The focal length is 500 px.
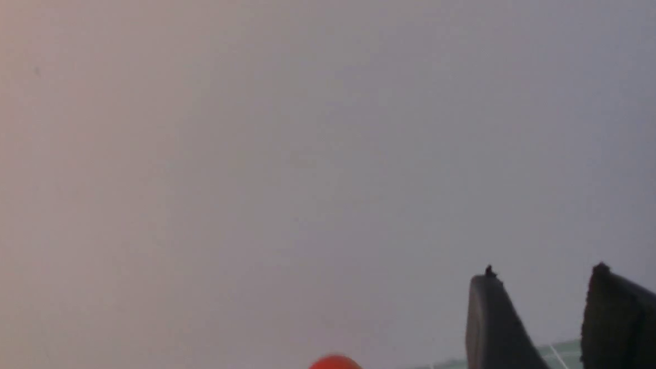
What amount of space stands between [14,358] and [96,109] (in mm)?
328

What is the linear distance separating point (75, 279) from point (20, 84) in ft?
0.721

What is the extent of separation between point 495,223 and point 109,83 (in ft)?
1.430

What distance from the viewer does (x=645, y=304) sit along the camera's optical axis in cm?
9.5

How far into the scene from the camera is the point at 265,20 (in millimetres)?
501

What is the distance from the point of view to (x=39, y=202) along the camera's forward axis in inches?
21.91

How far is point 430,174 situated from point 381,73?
122mm

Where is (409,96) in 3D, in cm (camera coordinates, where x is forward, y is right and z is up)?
(52.8, 8.5, 9.2)

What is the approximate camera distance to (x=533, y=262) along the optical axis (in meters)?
0.569

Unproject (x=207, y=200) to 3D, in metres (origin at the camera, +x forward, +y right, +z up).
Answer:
(0.555, -0.131, -0.018)

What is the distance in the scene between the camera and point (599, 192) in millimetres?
547

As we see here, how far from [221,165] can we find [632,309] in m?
0.481

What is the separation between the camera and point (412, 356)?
1.957ft

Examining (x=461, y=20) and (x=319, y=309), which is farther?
(x=319, y=309)

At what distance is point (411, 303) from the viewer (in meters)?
0.584

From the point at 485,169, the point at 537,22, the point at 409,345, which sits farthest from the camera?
the point at 409,345

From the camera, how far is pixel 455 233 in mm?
564

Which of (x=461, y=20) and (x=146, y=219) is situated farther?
(x=146, y=219)

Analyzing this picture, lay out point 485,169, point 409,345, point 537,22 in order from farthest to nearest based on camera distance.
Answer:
1. point 409,345
2. point 485,169
3. point 537,22

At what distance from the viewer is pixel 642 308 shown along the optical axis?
95 millimetres

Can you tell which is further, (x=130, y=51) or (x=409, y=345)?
(x=409, y=345)

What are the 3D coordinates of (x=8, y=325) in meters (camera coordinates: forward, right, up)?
(0.601, -0.373, -0.165)

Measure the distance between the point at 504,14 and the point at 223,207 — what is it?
1.160 ft
